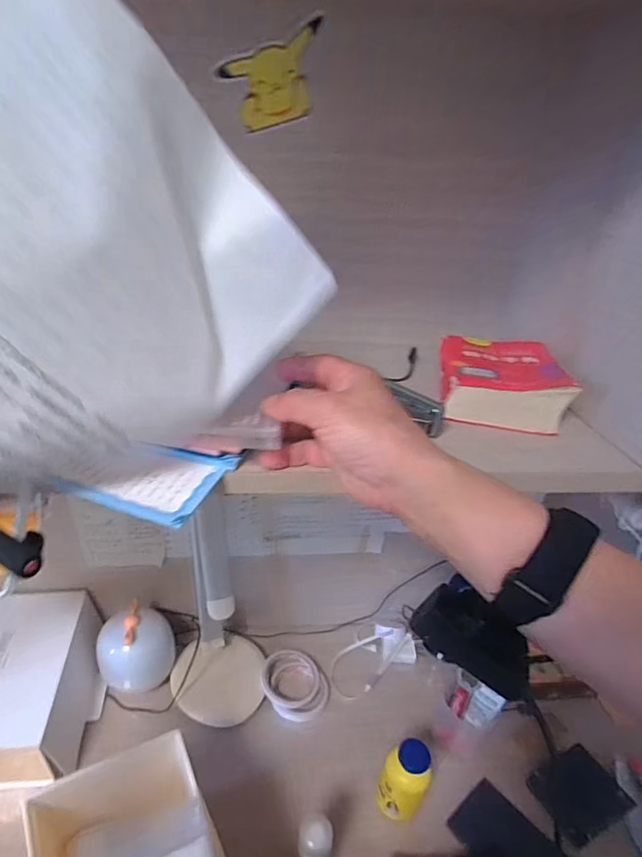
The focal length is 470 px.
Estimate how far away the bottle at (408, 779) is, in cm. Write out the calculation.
Edge pixels: (418, 738), (391, 819)
Actual span ≈ 10.6 cm
Span in pixels = √((418 - 391)² + (819 - 738)²) = 85 px
Distance from the camera = focal length · actual span / span in pixels = 470 · 10.6 / 85 = 58.6 cm
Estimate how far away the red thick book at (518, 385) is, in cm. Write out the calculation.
Edge pixels: (440, 381), (581, 391)
Actual span ≈ 13.1 cm
Span in pixels = √((581 - 440)² + (391 - 381)²) = 141 px
Distance from the camera = focal length · actual span / span in pixels = 470 · 13.1 / 141 = 43.7 cm
